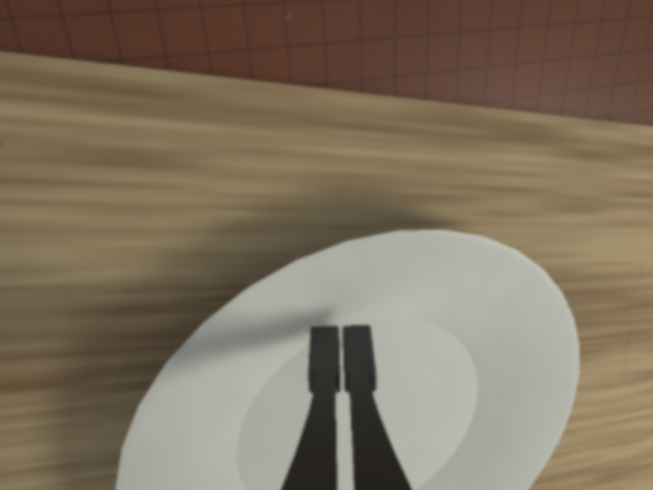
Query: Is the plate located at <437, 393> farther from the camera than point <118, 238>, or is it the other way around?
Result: plate located at <437, 393>
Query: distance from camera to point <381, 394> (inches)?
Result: 7.3
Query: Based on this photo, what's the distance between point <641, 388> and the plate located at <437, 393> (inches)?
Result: 5.3
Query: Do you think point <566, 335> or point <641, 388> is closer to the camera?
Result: point <566, 335>
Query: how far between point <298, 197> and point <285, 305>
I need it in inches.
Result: 1.3
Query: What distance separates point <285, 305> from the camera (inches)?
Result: 5.7
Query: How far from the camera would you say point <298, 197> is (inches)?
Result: 5.8
